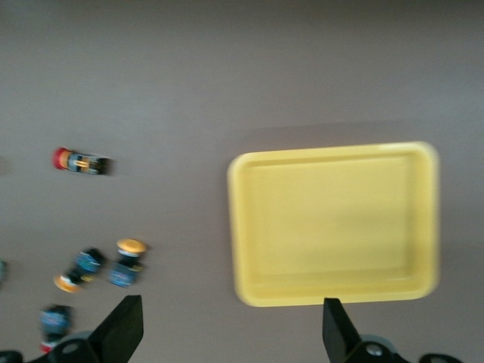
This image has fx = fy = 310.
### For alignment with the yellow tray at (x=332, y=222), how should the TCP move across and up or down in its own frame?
146 mm right / 35 mm down

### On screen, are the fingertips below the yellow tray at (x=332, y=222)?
yes

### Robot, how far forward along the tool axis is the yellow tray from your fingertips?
~367 mm

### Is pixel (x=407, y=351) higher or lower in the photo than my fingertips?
lower

